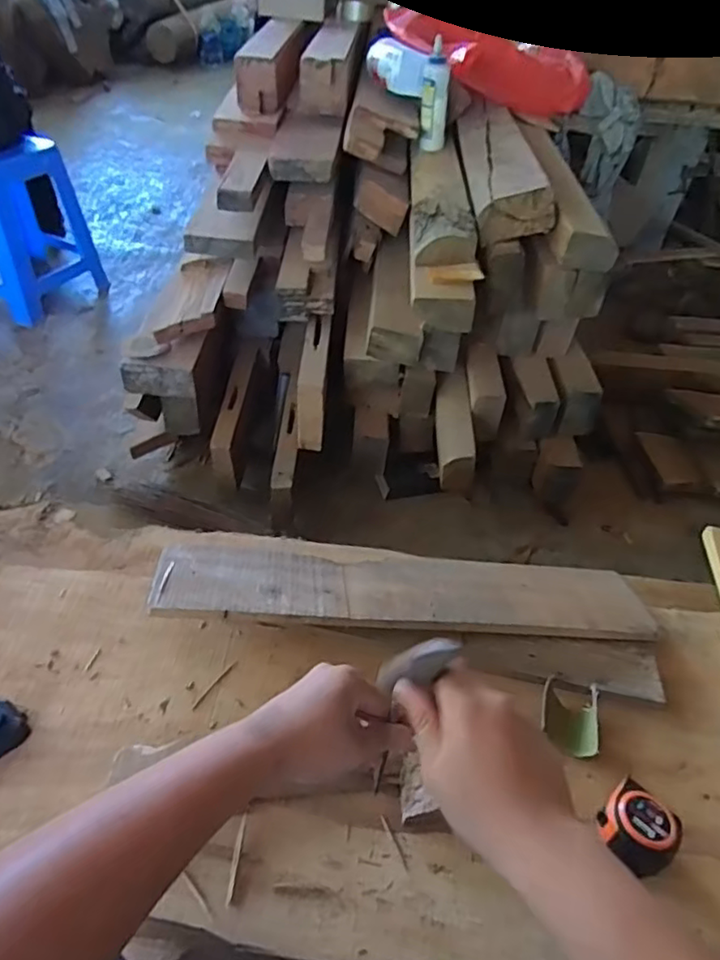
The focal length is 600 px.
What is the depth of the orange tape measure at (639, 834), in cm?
56.4
